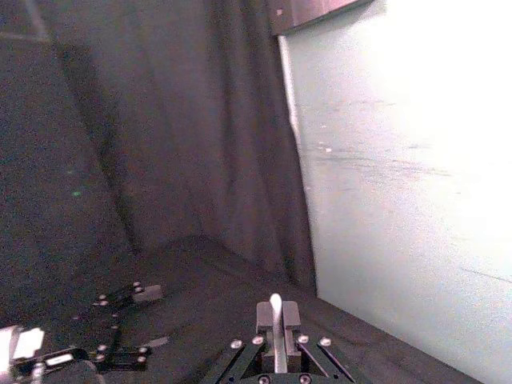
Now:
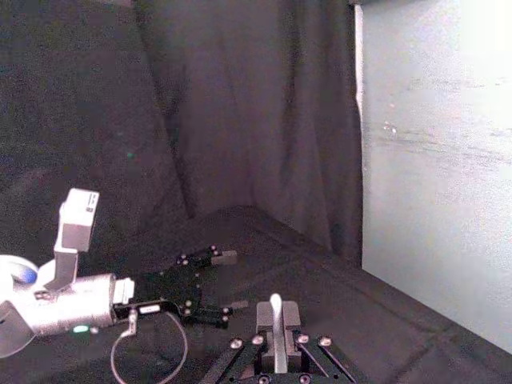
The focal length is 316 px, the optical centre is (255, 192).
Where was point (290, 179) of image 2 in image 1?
[236, 205]
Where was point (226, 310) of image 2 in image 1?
[143, 350]
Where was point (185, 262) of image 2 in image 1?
[103, 302]
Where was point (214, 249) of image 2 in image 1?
[137, 285]
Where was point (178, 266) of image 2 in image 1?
[95, 307]
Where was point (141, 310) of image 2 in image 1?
[48, 361]
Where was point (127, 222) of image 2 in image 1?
[65, 265]
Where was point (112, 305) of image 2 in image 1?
[13, 360]
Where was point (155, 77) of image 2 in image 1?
[84, 114]
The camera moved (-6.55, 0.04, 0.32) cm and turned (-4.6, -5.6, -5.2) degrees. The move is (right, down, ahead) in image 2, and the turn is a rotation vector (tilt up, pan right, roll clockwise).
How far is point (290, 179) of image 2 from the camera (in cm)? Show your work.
Match in image 1: (236, 205)
Lens distortion: small
Corrected for the turn = (236, 205) rotated by (4.6, 5.6, 5.2) degrees = (267, 179)
Disparity in x = 267 − 290 = -23 px
Pixels from centre = 267 − 255 = 12 px
Depth = (focal length × move right − pixels from centre × move ahead) / disparity = (316 × (-6.55) − 12 × 0.32) / (-23) = (-2069.8 − 3.84) / (-23) = -2073.64 / (-23) = 90.2 cm
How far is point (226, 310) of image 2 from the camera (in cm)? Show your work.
Match in image 1: (143, 350)
Lens distortion: small
Corrected for the turn = (143, 350) rotated by (4.6, 5.6, 5.2) degrees = (168, 307)
Disparity in x = 168 − 226 = -58 px
Pixels from centre = 168 − 255 = -87 px
Depth = (focal length × move right − pixels from centre × move ahead) / disparity = (316 × (-6.55) − (-87) × 0.32) / (-58) = (-2069.8 − (-27.84)) / (-58) = -2041.96 / (-58) = 35.2 cm
